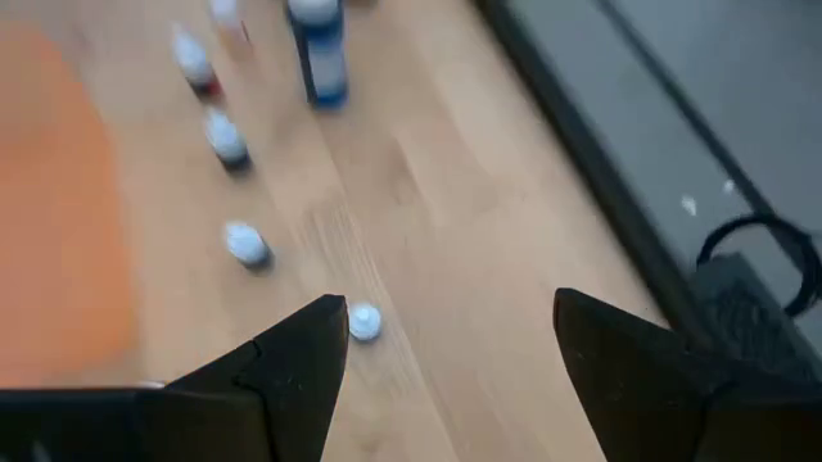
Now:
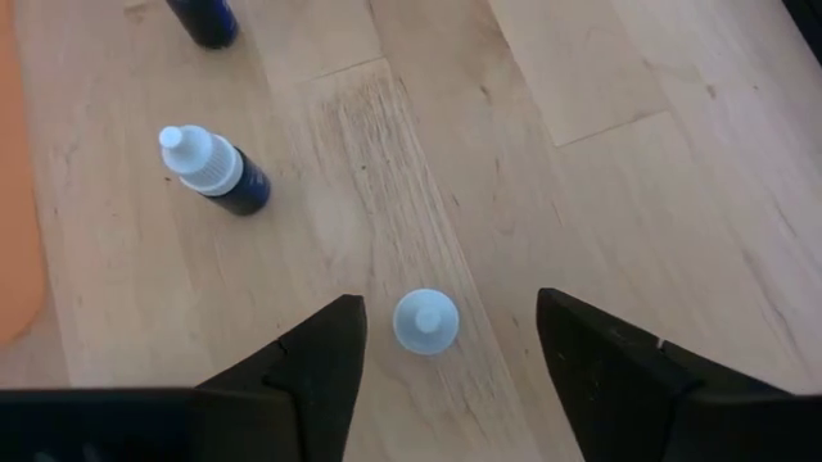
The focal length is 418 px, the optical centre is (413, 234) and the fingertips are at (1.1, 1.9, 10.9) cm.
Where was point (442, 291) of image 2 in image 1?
[375, 309]
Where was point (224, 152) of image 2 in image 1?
[251, 233]
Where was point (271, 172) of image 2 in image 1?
[275, 249]
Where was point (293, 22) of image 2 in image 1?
[286, 164]
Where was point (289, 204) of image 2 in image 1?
[286, 270]
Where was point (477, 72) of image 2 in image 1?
[392, 187]
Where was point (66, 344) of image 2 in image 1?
[146, 355]
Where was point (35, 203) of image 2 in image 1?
[128, 269]
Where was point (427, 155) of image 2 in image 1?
[365, 237]
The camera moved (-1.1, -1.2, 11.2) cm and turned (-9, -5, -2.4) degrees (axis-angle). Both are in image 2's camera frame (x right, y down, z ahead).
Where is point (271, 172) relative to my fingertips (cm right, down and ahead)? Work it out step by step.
Match in image 1: (275, 249)
Lens distortion: small
Without the rotation = (275, 249) rotated by (9, 5, 2.4) degrees = (314, 179)
Disparity in x = 314 - 271 = 43 px
Pixels from centre = 314 - 413 = -99 px
Depth = (focal length × move right - pixels from centre × move ahead) / disparity = (418 × (-1.1) - (-99) × 11.2) / 43 = (-459.8 - (-1108.8)) / 43 = 649 / 43 = 15.1 cm
Right of the camera = (x - centre x) × depth / focal length = (271 - 413) × 15.1 / 418 = -5.1 cm
Down from the camera = (y - centre y) × depth / focal length = (172 - 234) × 15.1 / 418 = -2.2 cm
Offset = (right, down, depth) - fingertips = (-5.1, -2.2, 15.1) - (1.1, 1.9, 10.9) = (-6.2, -4.1, 4.2) cm
Between the fingers? no
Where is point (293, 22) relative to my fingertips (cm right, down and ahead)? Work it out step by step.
Match in image 1: (286, 164)
Lens distortion: small
Without the rotation = (286, 164) rotated by (9, 5, 2.4) degrees = (325, 92)
Disparity in y = 92 - 22 = 70 px
Pixels from centre = 92 - 234 = -142 px
Depth = (focal length × move down - pixels from centre × move ahead) / disparity = (418 × (-1.2) - (-142) × 11.2) / 70 = (-501.6 - (-1590.4)) / 70 = 1088.8 / 70 = 15.6 cm
Right of the camera = (x - centre x) × depth / focal length = (293 - 413) × 15.6 / 418 = -4.5 cm
Down from the camera = (y - centre y) × depth / focal length = (22 - 234) × 15.6 / 418 = -7.9 cm
Offset = (right, down, depth) - fingertips = (-4.5, -7.9, 15.6) - (1.1, 1.9, 10.9) = (-5.6, -9.8, 4.7) cm
Between the fingers? no
